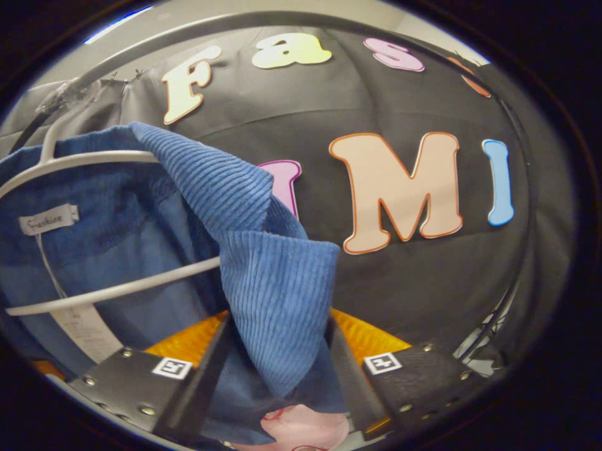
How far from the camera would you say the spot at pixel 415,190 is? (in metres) Around 0.412 m
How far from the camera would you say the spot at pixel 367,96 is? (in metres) Around 0.379 m
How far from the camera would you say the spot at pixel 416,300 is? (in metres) Around 0.485 m
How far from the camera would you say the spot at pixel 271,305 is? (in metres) Around 0.098 m
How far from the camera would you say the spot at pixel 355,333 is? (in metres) Around 0.096 m
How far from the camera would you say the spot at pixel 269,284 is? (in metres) Around 0.098 m
